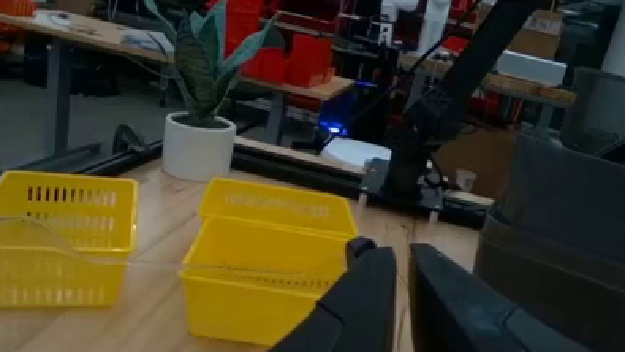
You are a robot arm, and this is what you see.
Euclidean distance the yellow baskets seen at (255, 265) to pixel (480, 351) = 45.7 cm
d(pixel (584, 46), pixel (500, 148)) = 190.5 cm
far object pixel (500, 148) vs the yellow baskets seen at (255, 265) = pixel (500, 148)
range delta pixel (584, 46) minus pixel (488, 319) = 351.1 cm
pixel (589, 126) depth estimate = 258.9 cm
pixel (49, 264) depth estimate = 38.9 cm
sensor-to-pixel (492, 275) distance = 42.9 cm
